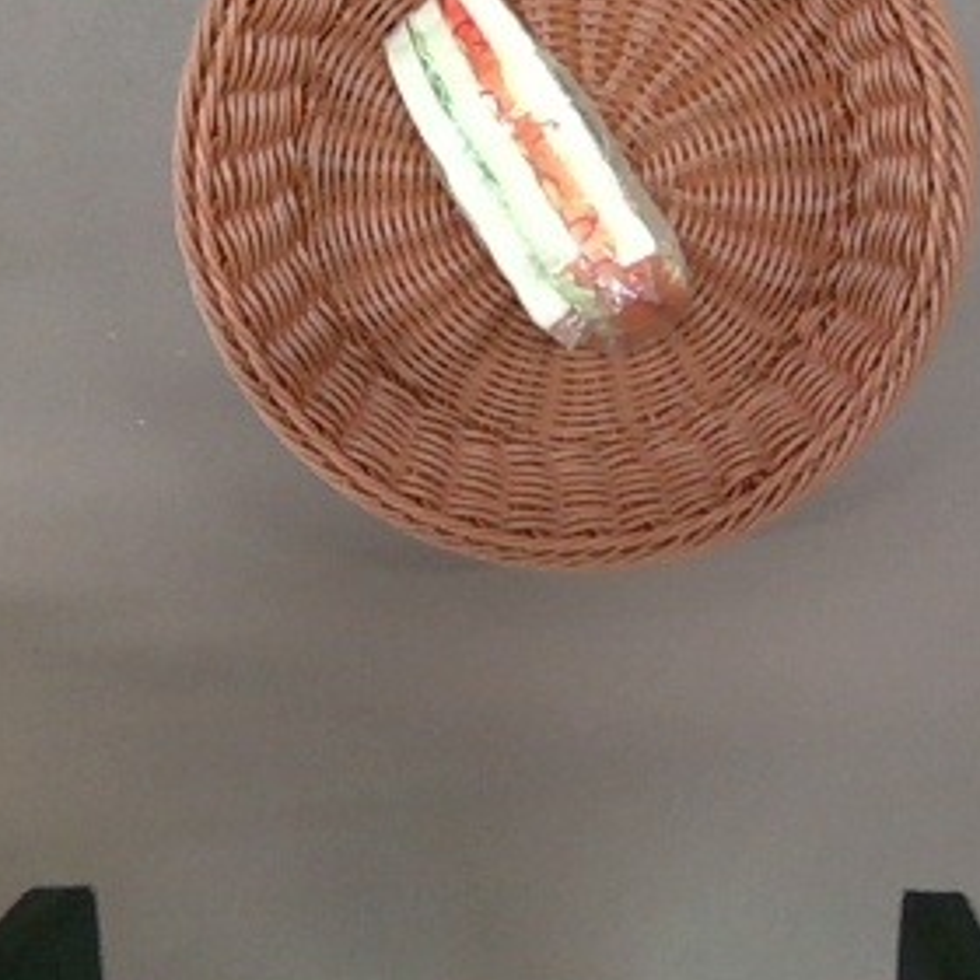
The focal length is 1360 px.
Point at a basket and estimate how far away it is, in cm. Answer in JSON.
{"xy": [575, 463], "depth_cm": 56.7}
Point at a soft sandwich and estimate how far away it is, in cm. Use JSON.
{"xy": [533, 159], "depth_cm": 45.0}
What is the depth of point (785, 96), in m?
0.528
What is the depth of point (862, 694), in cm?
62.6
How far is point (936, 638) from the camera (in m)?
0.618
